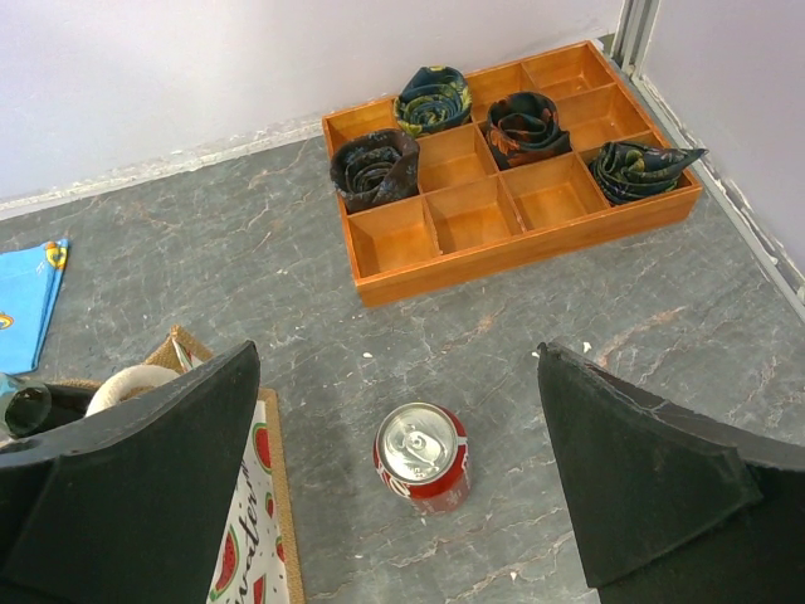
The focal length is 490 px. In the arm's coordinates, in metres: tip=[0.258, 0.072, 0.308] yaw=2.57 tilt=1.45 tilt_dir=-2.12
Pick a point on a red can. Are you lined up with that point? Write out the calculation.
Red can: at (420, 456)
Where the gripper would land if lowered vertically: (456, 492)
Error right in the image ≈ -0.020 m
Error up in the image ≈ 0.018 m
Image right, in the arm's axes = (cos(yaw), sin(yaw)) = (cos(2.57), sin(2.57)) = (-0.841, 0.541)
Image up, in the arm's axes = (-sin(yaw), cos(yaw)) = (-0.541, -0.841)
Move = error right × image right + error up × image up = -0.020 × (-0.841, 0.541) + 0.018 × (-0.541, -0.841) = (0.007, -0.026) m
Goal = tip + move = (0.258, 0.072) + (0.007, -0.026) = (0.265, 0.046) m
Distance to move = √(0.007² + (-0.026)²) = 0.027 m
Lined up (within 0.02 m)? 0.027 ≥ 0.02, so no
